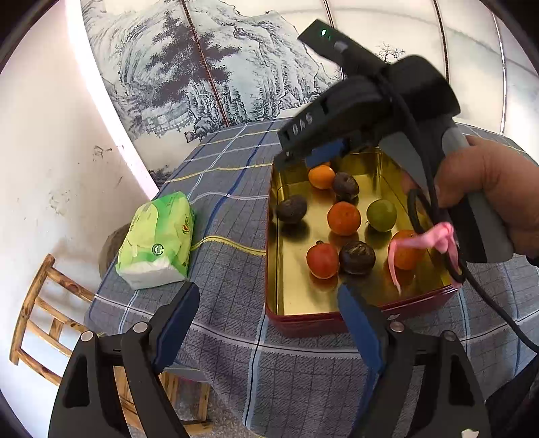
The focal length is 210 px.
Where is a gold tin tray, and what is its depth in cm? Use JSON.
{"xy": [296, 296], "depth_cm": 19.5}
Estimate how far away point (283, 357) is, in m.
0.155
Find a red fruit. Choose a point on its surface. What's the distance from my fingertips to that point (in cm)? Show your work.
Where the fingertips would meet: pixel (268, 283), depth ≈ 13.1 cm
Red fruit: pixel (322, 259), depth ≈ 18.7 cm
Ahead = object depth - fingertip depth = 18.7 - 13.1 = 5.6 cm
Right of the fingertips ≈ 5.1 cm
Down from the fingertips ≈ -0.6 cm
Distance = √(ahead² + right² + down²) = √(5.6² + 5.1² + (-0.6)²) = 7.6 cm
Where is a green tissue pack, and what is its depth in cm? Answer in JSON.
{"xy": [156, 240], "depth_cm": 23.1}
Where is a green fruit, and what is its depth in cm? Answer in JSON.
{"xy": [381, 215], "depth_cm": 20.5}
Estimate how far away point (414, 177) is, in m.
0.109
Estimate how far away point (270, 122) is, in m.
0.635
